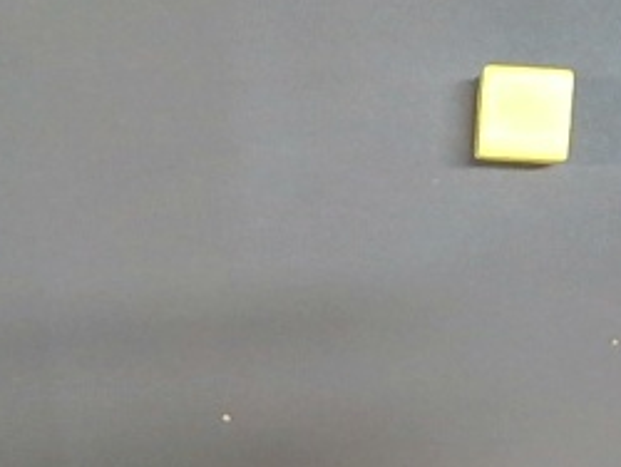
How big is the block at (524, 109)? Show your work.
Real size ≈ 5.5 cm
Opposite edges: (522, 167), (527, 65)
Size in pixels = √((527 − 522)² + (167 − 65)²) = 102 px
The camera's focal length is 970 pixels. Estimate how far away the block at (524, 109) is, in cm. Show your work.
Distance from the camera = focal length × real size / size in pixels = 970 × 5.5 / 102 = 52.3 cm
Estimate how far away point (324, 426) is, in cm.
60.6
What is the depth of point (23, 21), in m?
0.574
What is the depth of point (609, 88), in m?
0.568
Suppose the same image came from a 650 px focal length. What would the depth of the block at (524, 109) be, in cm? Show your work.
Distance from the camera = focal length × real size / size in pixels = 650 × 5.5 / 102 = 35.0 cm
